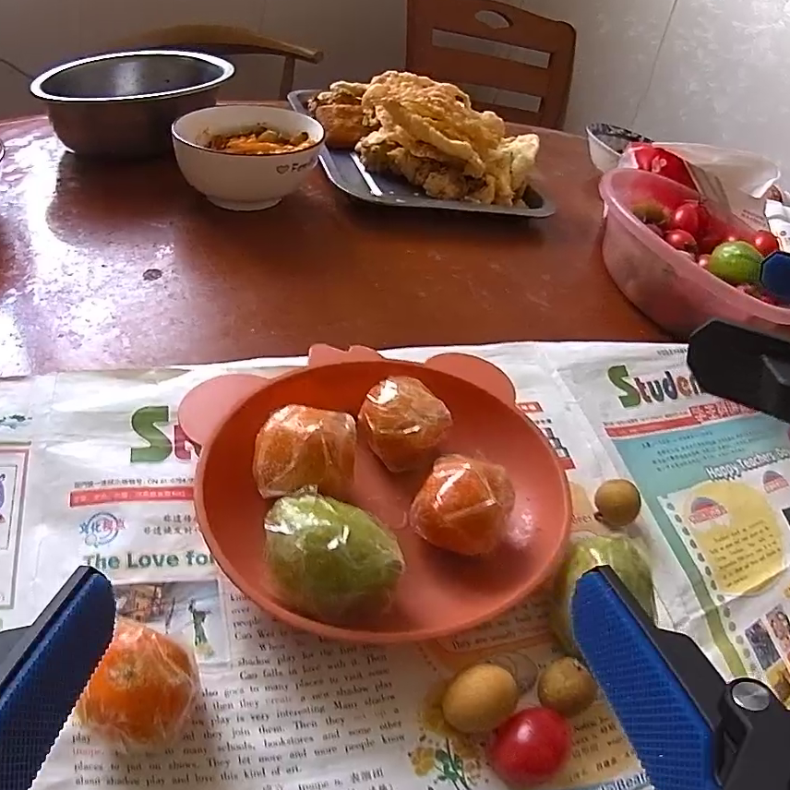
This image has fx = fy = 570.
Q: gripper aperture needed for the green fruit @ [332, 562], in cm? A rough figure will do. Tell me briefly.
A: It's about 5 centimeters across.
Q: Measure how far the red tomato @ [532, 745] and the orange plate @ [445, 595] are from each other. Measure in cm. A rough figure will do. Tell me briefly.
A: Somewhere around 7 centimeters.
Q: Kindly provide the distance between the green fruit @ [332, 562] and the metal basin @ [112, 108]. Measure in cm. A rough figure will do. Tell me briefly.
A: Straight line: 39 centimeters.
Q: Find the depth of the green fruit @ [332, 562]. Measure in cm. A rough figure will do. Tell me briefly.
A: The camera is 18 centimeters from the green fruit @ [332, 562].
